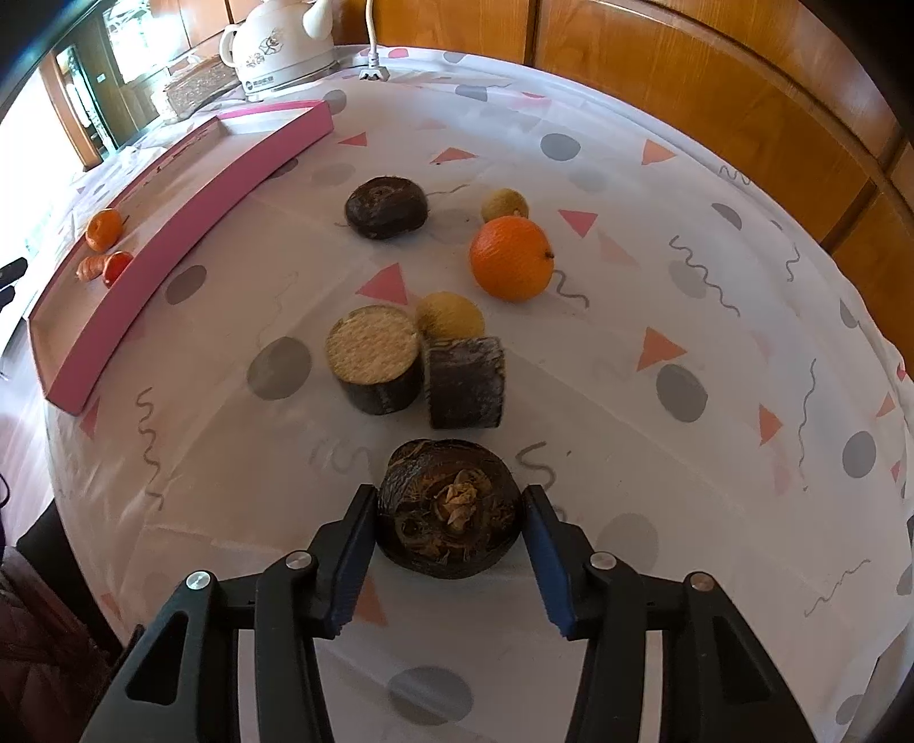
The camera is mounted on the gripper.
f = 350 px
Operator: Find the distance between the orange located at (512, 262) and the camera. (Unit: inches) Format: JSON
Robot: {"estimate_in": 5.4}
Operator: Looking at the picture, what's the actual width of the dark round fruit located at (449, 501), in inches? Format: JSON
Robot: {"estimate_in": 1.7}
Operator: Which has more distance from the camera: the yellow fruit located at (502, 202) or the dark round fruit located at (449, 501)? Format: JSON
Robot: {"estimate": "yellow fruit"}
